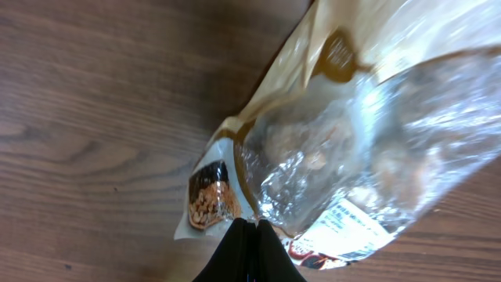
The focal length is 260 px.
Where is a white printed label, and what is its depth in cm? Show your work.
Location: (345, 235)
Edge pixels: (329, 256), (367, 215)
Span in pixels = √((367 - 329)² + (256 - 215)²) = 56 px
Actual span ≈ 3.4 cm
Depth = focal length · actual span / span in pixels = 260 · 3.4 / 56 = 15.8 cm
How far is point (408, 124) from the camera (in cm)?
12.8
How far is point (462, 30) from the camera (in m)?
0.114
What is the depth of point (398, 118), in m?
0.127
